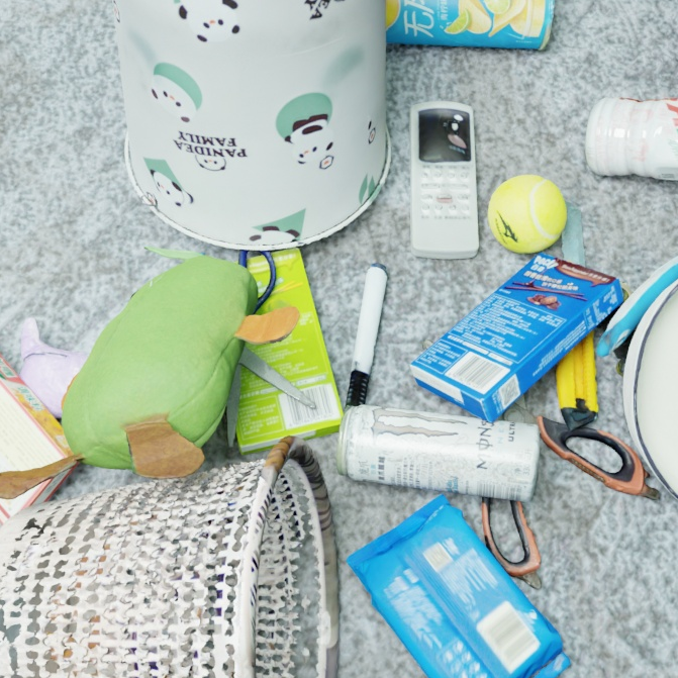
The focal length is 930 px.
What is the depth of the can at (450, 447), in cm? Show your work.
Edges: (337, 440), (538, 465)
True span across the line of sight ≈ 15.1 cm
Span in pixels = sqrt((538 - 337)^2 + (465 - 440)^2) = 203 px
Depth = focal length * true span / span in pixels = 930 * 15.1 / 203 = 69.2 cm
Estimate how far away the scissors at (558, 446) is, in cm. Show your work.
Edges: (492, 554), (632, 450)
True span across the line of sight ≈ 13.8 cm
Span in pixels = sqrt((632 - 492)^2 + (554 - 450)^2) = 174 px
Depth = focal length * true span / span in pixels = 930 * 13.8 / 174 = 73.8 cm
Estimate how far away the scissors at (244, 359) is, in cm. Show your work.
Edges: (149, 246), (232, 448)
True span across the line of sight ≈ 17.1 cm
Span in pixels = sqrt((232 - 149)^2 + (448 - 246)^2) = 218 px
Depth = focal length * true span / span in pixels = 930 * 17.1 / 218 = 72.9 cm
